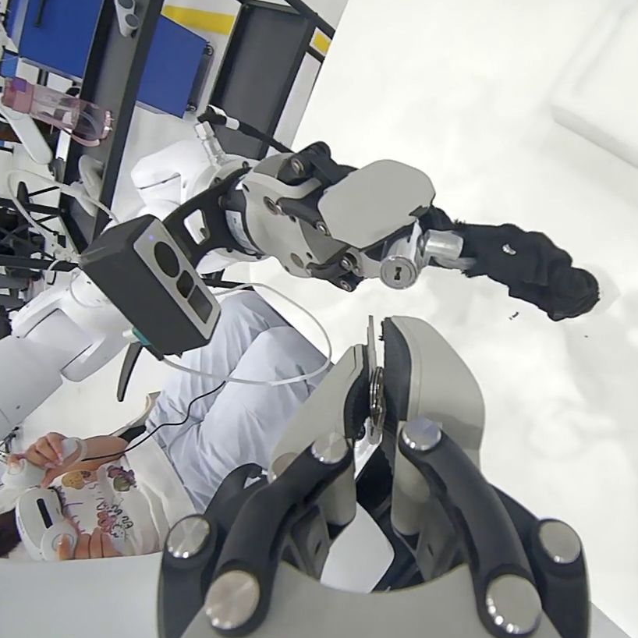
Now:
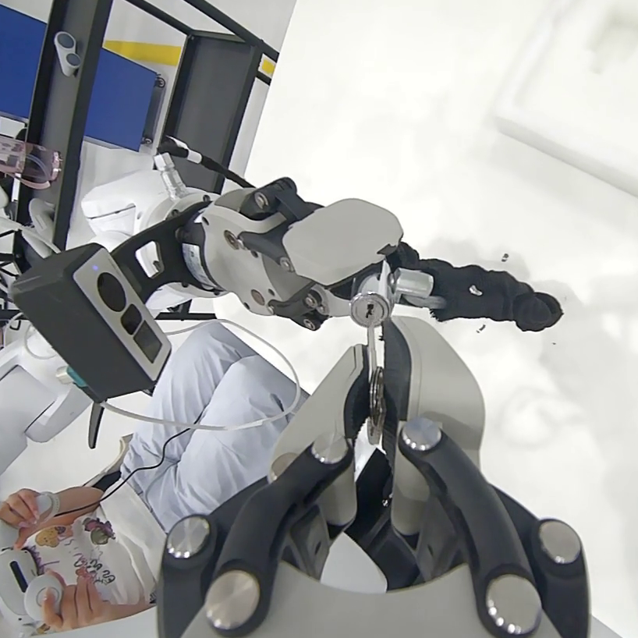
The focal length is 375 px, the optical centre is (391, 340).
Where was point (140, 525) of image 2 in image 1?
[161, 476]
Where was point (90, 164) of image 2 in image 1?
[135, 127]
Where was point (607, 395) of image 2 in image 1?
[633, 392]
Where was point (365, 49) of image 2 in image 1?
[423, 29]
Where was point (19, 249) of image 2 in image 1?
[65, 204]
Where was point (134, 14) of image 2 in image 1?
out of view
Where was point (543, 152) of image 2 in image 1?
[594, 145]
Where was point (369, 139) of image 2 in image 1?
[419, 119]
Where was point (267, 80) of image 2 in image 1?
[319, 57]
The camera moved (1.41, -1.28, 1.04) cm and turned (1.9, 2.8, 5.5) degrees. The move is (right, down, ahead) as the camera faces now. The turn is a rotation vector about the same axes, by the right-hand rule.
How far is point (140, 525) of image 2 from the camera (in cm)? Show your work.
Same point in image 1: (161, 476)
Lens distortion: too large to triangulate
Estimated depth: about 76.2 cm
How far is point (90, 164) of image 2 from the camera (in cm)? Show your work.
Same point in image 1: (135, 127)
Lens distortion: too large to triangulate
Estimated depth: about 231.1 cm
